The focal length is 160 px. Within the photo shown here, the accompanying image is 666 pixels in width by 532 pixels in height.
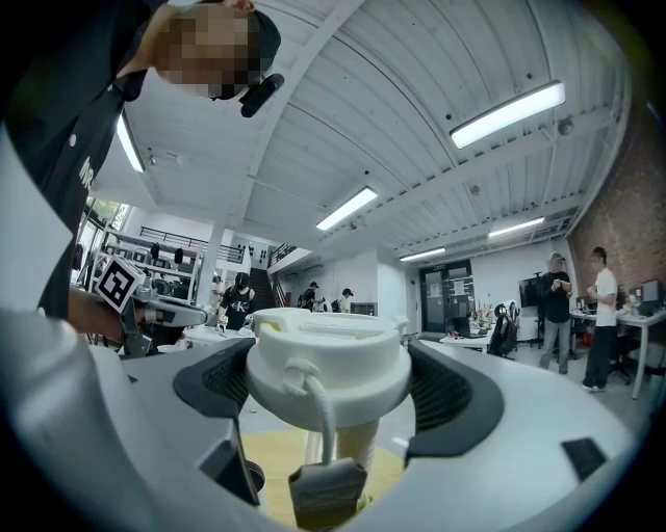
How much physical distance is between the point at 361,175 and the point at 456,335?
2.57 m

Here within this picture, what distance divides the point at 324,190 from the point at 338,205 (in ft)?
1.47

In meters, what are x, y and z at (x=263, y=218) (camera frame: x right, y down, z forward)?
(-1.470, -0.988, 3.251)

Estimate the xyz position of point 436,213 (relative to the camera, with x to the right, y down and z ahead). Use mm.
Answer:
(2035, -959, 2613)

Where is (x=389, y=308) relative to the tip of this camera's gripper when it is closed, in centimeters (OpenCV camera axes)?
(160.3, 115.5, 389.8)

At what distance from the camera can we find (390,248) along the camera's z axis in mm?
4477

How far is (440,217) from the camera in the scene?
8.925 feet

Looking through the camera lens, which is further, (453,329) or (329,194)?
(329,194)

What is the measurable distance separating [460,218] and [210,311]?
4.38 metres

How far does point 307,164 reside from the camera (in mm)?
1871

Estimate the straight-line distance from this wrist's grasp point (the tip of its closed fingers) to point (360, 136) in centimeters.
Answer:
199.3

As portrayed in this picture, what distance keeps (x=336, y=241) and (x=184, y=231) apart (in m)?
7.04

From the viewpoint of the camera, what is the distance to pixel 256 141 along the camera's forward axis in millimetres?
1503

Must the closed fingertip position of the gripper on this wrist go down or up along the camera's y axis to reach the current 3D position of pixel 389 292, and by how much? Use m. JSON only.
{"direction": "down", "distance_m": 0.747}

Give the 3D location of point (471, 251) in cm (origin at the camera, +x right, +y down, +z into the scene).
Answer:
(412.8, -33.4, 367.8)

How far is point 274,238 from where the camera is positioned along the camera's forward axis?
11.850 feet

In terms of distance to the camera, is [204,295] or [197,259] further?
[204,295]

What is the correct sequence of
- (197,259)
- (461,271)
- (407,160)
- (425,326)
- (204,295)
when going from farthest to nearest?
(425,326), (461,271), (204,295), (197,259), (407,160)

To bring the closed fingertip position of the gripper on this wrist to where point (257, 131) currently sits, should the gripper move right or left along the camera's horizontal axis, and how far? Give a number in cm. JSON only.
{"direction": "left", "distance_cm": 81.2}

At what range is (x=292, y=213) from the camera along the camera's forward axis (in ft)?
10.02

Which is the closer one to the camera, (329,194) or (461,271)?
(329,194)

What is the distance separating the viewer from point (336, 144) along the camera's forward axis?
156.9 centimetres

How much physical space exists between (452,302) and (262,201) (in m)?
5.81

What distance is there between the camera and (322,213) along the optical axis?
3014 mm

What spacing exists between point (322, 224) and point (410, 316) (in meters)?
4.09

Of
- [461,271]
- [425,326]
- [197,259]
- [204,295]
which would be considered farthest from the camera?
[425,326]

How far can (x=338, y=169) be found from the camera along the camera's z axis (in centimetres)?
193.6
